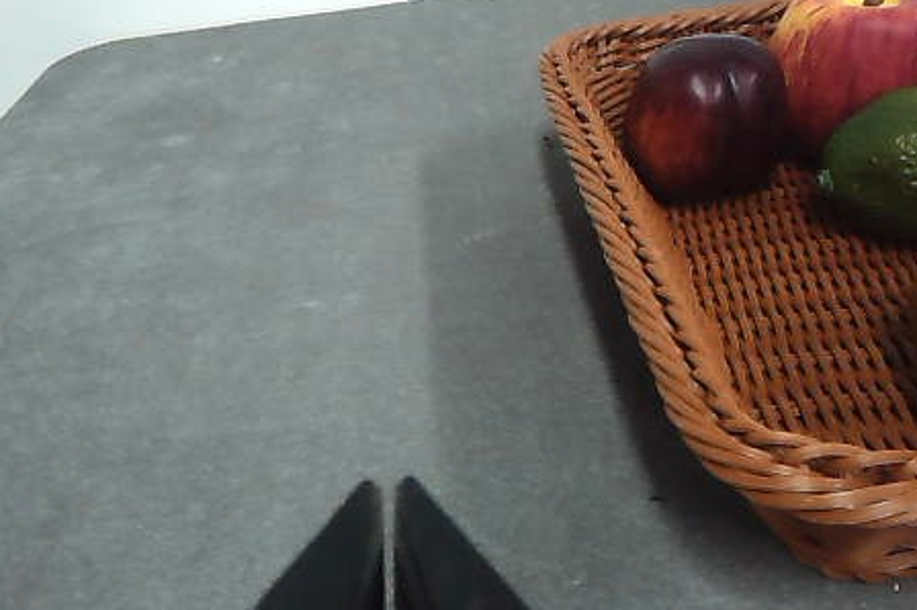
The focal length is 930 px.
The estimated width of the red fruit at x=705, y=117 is 2 in.
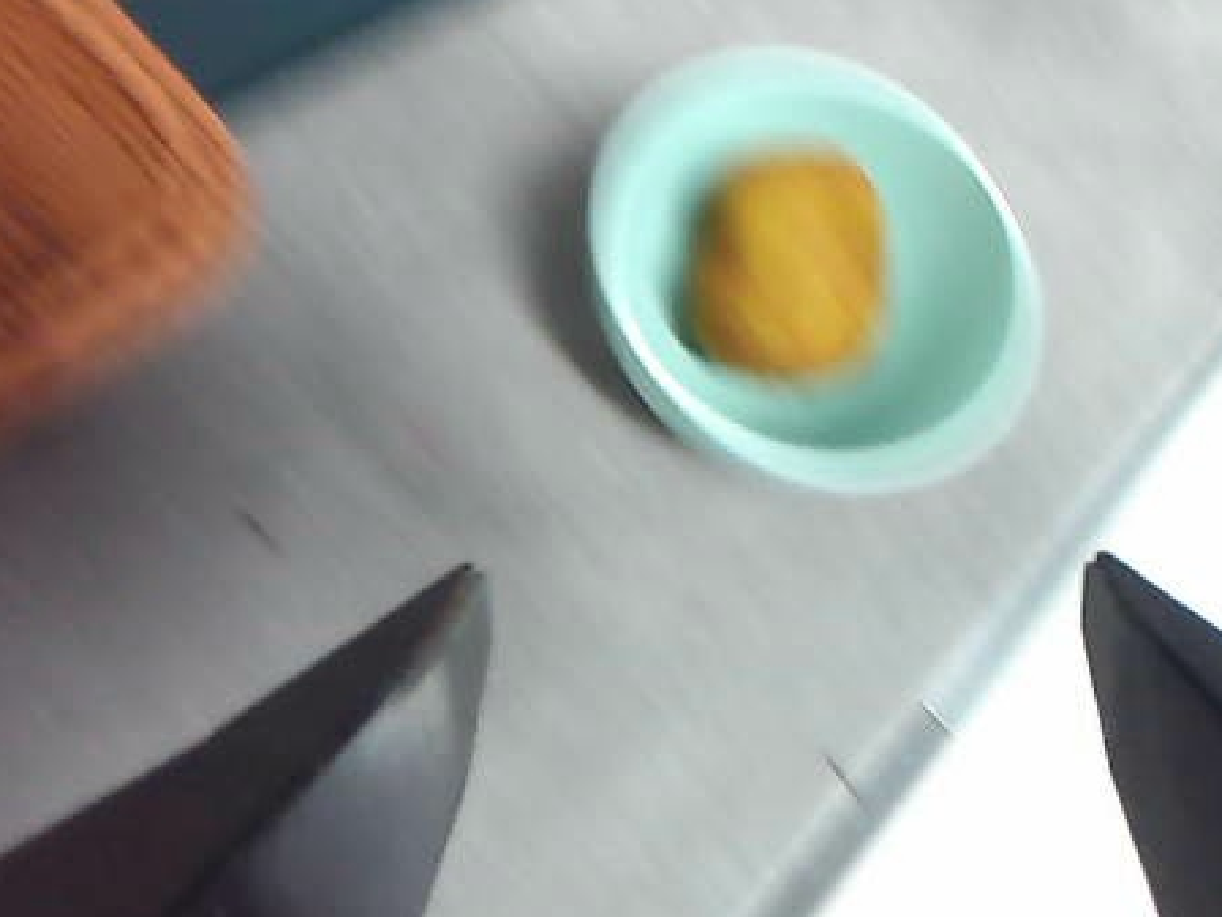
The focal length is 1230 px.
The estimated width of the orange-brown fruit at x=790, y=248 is 2 in.
